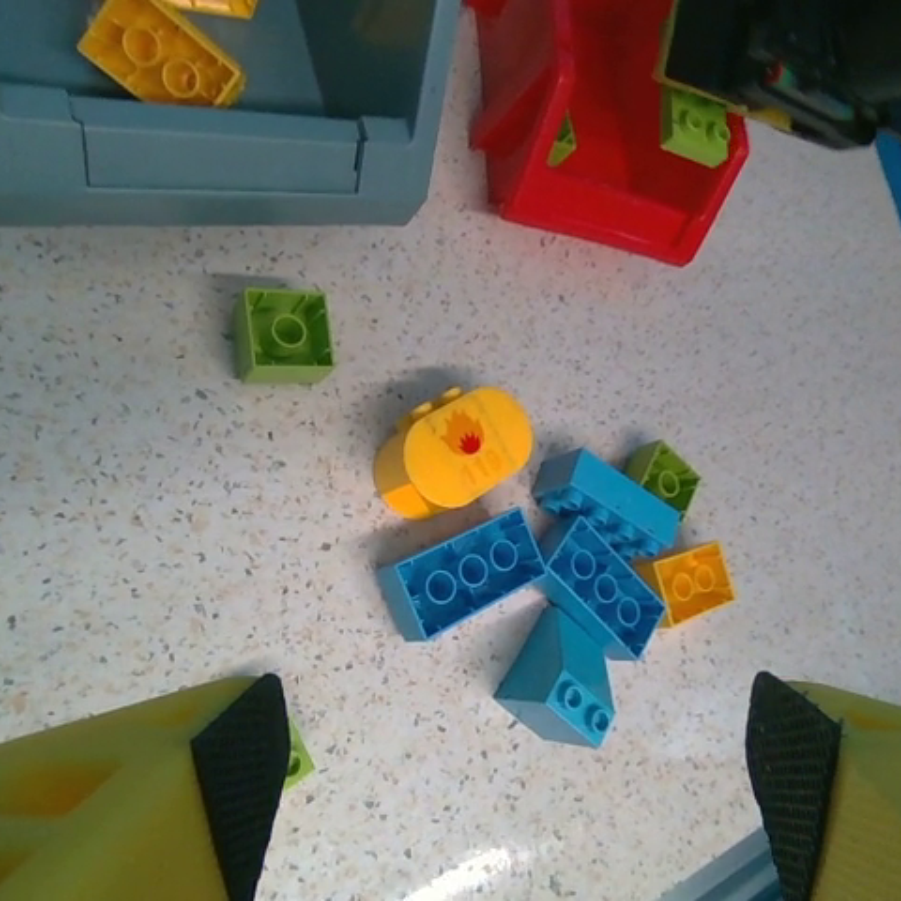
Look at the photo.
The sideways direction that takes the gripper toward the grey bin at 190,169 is left.
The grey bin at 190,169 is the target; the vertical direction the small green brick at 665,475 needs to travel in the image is up.
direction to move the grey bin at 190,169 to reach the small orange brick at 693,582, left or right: right
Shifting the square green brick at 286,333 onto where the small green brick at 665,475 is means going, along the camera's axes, 165 millimeters right, 58 millimeters down and 86 millimeters forward.
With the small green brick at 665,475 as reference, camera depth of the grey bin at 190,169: closer.
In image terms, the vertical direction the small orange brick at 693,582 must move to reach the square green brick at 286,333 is up.
